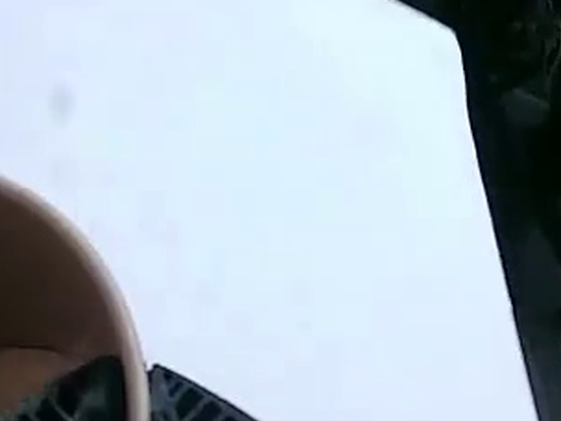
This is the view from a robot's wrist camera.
Input: For this image, determine the depth of the point at x=135, y=78. I need it in centimetres. Just the number.
Output: 39.6
Input: Checking: how far is the point at x=451, y=45 from my camera right now? I need it in centimetres. Just the number.
Output: 56.2
Input: Could you check if the point at x=475, y=384 is closer to the camera than 70 centimeters? True or false?
Output: True
Input: how far the point at x=451, y=45 from the point at x=464, y=320
I need it in centimetres. Just the number.
Output: 19.3
